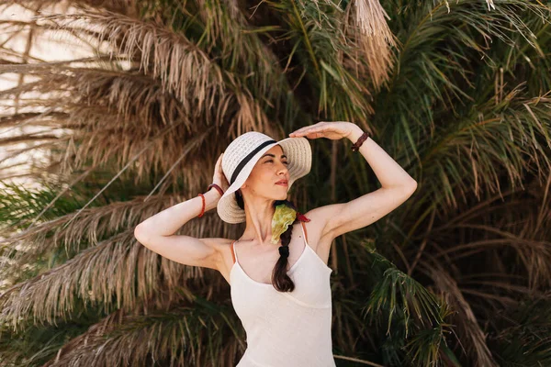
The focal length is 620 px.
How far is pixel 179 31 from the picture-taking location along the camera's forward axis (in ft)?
13.1

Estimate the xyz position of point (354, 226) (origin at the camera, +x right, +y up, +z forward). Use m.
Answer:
(0.35, -0.19, 2.73)

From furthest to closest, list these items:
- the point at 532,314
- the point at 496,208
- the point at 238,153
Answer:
the point at 496,208 > the point at 532,314 > the point at 238,153

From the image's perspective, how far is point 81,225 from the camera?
392 cm

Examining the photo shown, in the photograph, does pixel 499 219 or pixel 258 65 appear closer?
pixel 258 65

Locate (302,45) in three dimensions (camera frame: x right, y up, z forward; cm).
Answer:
(18, 90, 407)

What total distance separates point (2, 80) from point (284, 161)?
10.3ft

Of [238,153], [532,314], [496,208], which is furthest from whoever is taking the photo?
[496,208]

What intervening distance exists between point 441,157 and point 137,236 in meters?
2.15

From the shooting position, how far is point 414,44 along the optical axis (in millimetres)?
3645

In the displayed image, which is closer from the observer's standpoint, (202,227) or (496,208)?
(202,227)

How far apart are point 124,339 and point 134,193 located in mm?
1350

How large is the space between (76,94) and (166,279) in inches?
52.3

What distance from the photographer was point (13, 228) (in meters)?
4.14

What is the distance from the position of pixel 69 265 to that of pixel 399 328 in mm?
2000

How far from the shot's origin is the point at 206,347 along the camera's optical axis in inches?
161

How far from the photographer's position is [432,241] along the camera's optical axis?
488 centimetres

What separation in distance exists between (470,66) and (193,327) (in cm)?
251

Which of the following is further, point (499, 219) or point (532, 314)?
point (499, 219)

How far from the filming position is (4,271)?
395 centimetres

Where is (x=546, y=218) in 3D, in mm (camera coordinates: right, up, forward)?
(1902, -248, 4359)

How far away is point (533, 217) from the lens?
14.8 feet

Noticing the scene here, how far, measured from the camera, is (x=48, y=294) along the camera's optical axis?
379 cm
